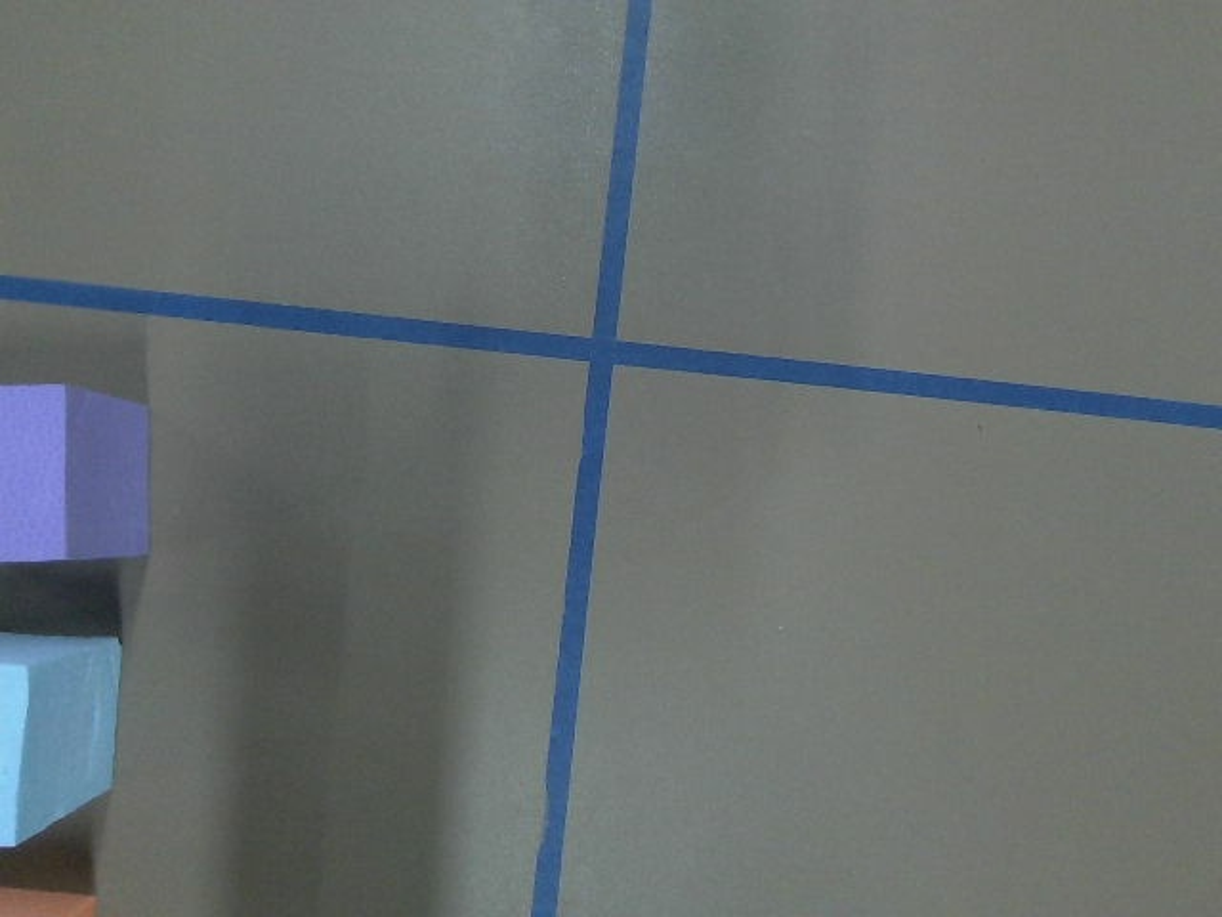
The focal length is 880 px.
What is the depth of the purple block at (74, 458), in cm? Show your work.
Physical span ≈ 6.0 cm
Edge pixels: (74, 386), (74, 558)
Span in the image = 558 - 386 = 172 px
Distance = focal length * physical span / span in the image = 880 * 6.0 / 172 = 30.7 cm
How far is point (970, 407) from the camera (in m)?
0.38
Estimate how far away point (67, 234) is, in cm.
36.6
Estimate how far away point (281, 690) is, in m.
0.36
